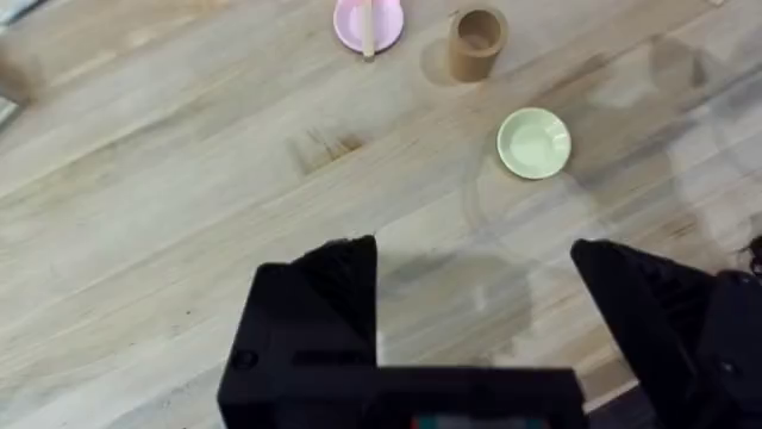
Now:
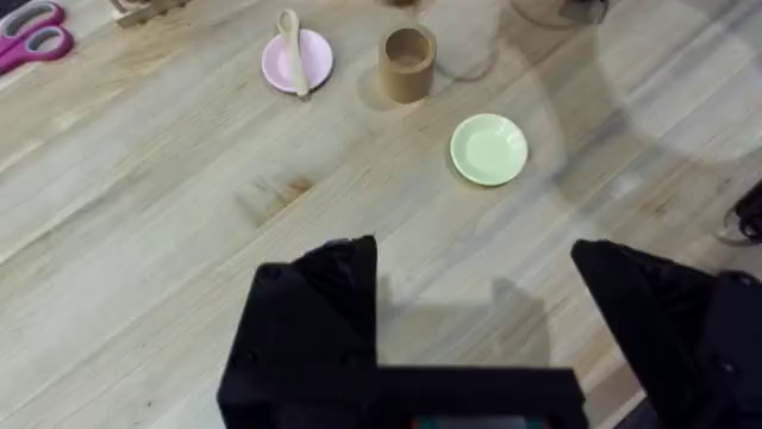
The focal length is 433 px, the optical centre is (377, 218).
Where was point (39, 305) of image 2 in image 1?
[101, 208]
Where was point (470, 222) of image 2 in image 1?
[501, 208]
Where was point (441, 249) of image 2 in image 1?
[469, 228]
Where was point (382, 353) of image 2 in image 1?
[398, 309]
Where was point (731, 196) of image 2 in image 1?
[750, 233]
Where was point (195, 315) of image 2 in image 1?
[238, 243]
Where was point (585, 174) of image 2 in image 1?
[618, 185]
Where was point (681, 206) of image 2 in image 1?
[701, 233]
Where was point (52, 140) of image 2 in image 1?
[126, 54]
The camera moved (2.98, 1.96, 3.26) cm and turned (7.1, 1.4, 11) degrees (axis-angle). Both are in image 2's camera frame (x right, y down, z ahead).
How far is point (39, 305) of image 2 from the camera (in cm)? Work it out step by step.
Same point in image 1: (101, 208)
Lens distortion: small
Corrected for the turn = (101, 208) rotated by (-7.1, -1.4, -11) degrees = (91, 317)
Shift in x = 91 - 39 = 52 px
Pixels from centre = 91 - 377 = -286 px
Depth = (focal length * move right - pixels from centre * move ahead) / shift = (433 * 2.98 - (-286) * 3.26) / 52 = (1290.34 - (-932.36)) / 52 = 2222.7 / 52 = 42.7 cm
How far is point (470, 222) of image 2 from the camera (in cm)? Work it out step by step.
Same point in image 1: (501, 208)
Lens distortion: small
Corrected for the turn = (501, 208) rotated by (-7.1, -1.4, -11) degrees = (491, 239)
Shift in x = 491 - 470 = 21 px
Pixels from centre = 491 - 377 = 114 px
Depth = (focal length * move right - pixels from centre * move ahead) / shift = (433 * 2.98 - 114 * 3.26) / 21 = (1290.34 - 371.64) / 21 = 918.7 / 21 = 43.7 cm
